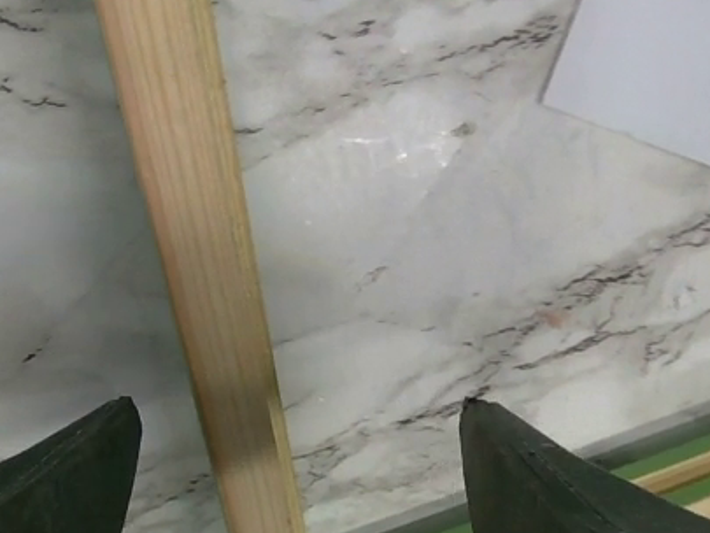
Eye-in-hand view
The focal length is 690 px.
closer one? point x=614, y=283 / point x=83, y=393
Point x=83, y=393.
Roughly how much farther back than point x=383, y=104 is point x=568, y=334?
50 millimeters.
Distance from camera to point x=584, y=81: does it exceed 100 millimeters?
Yes.
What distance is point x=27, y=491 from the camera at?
89 millimeters.
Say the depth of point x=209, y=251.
138 millimeters.
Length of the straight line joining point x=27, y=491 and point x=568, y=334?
164 millimeters.
